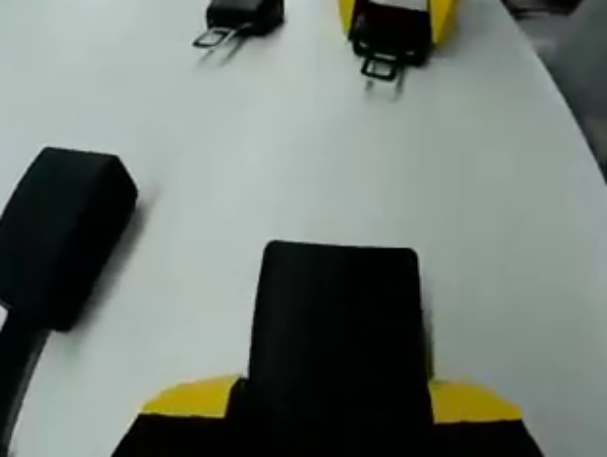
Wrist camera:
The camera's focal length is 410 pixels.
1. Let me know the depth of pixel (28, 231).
Roughly 5.4 inches
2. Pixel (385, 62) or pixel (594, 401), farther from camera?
Pixel (385, 62)
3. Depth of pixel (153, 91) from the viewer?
Roughly 9.2 inches
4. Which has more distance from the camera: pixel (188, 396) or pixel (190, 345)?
Pixel (190, 345)
